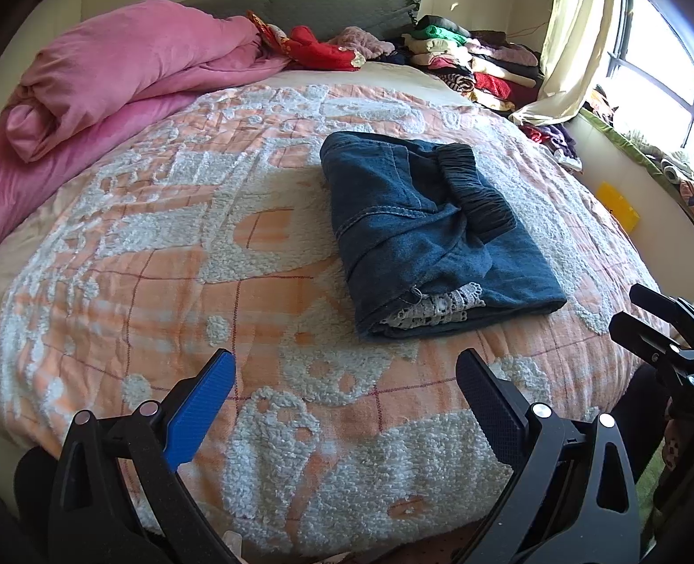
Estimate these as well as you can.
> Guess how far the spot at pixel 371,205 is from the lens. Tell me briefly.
Depth: 16.1cm.
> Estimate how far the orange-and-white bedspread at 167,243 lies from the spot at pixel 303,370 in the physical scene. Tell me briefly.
Just about 14.9cm.
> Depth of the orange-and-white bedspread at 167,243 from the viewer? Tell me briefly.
About 18.3cm from the camera.
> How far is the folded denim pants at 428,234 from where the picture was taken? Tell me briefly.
15.3cm from the camera.
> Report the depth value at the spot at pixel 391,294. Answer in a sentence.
Its depth is about 13.1cm.
